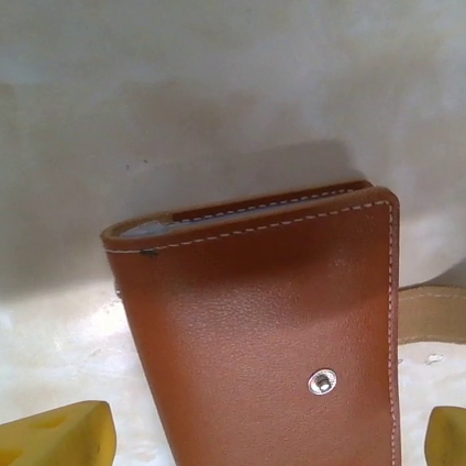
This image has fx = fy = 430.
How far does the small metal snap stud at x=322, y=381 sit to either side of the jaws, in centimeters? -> 1.5 cm to the right
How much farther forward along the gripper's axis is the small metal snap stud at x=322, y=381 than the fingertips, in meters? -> about 0.029 m
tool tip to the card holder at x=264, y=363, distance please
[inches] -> about 1.0 in
